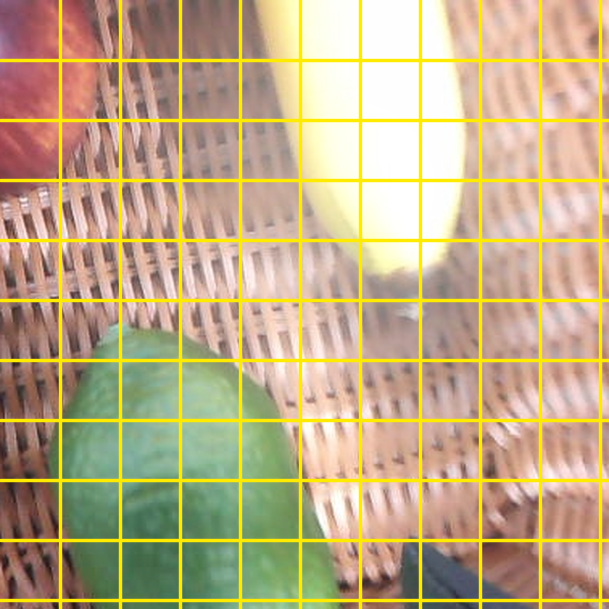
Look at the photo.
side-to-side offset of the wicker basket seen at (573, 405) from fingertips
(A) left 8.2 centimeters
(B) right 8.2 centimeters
B
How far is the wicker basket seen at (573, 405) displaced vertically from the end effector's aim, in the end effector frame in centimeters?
up 1.0 centimeters
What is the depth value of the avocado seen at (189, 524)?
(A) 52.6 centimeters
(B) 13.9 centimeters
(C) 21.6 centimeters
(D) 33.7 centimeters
B
